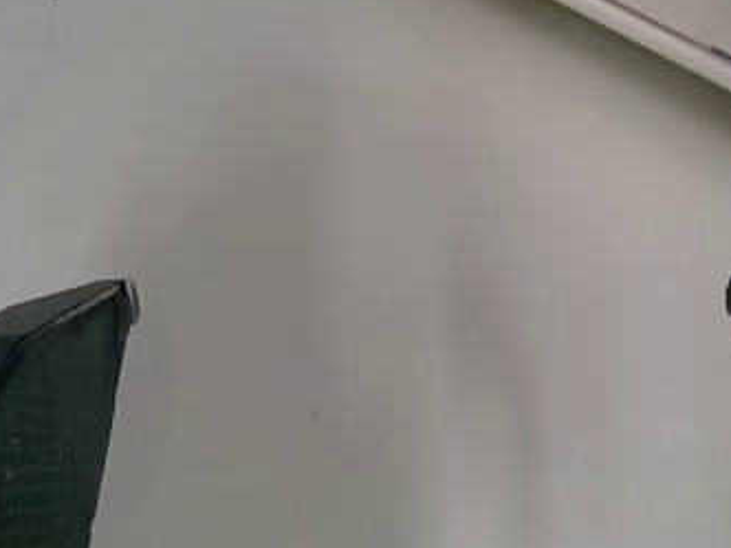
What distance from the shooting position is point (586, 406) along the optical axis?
0.21 m

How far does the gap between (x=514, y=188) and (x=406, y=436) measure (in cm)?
8.9

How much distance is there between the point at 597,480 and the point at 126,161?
16.4 centimetres

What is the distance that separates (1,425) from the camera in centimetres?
7.0

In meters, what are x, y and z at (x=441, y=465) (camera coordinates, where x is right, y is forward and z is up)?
(0.018, 0.200, -0.044)

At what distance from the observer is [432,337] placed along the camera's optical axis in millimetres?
223

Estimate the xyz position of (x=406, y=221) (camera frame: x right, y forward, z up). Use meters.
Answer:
(0.012, 0.248, 0.015)

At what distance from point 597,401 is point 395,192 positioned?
0.281ft

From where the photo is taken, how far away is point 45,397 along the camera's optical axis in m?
0.08

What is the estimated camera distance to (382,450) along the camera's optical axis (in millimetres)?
203

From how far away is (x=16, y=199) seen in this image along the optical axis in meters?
0.25

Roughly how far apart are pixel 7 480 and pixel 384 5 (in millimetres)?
276

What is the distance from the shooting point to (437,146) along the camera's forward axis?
0.27 meters

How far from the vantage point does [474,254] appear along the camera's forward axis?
24.1 centimetres

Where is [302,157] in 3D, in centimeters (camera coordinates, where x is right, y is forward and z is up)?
(-1.9, 26.6, 3.6)

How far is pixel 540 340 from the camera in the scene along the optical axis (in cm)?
22.2

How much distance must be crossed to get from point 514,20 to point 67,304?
256mm
